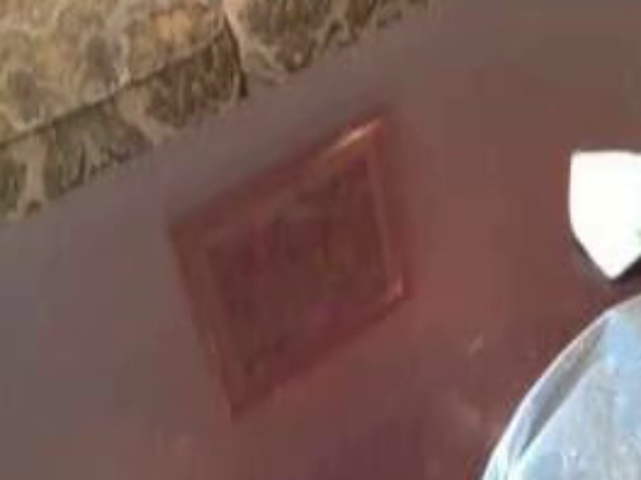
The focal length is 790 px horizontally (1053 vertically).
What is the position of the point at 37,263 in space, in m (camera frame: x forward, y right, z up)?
(0.899, -0.298, -0.021)

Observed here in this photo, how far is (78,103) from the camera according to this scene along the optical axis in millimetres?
1309

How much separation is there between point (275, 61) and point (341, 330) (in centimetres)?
72.9

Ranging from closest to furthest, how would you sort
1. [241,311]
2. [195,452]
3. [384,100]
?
[195,452], [241,311], [384,100]

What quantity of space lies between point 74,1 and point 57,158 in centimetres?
24.0

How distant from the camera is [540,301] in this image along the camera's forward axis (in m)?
0.696

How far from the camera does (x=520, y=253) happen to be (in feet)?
2.429

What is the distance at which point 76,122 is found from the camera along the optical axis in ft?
4.297

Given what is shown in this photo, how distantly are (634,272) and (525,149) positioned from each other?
7.89 inches

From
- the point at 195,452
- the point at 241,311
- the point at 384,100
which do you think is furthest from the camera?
the point at 384,100

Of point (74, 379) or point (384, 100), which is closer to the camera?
point (74, 379)

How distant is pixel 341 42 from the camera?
55.80 inches

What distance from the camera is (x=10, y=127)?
128.7cm

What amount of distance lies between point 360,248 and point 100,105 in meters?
0.660

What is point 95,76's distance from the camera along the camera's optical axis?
1.321 m

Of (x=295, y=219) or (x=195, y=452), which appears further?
(x=295, y=219)

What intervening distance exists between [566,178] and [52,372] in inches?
20.56

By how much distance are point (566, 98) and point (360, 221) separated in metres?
0.270

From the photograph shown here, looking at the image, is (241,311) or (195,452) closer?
(195,452)

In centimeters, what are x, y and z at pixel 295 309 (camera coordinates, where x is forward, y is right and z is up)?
(76.2, -2.3, -5.0)

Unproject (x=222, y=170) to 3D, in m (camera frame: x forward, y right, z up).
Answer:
(0.934, -0.108, 0.057)

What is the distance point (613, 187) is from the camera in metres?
0.696

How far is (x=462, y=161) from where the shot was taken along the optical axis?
2.801 feet
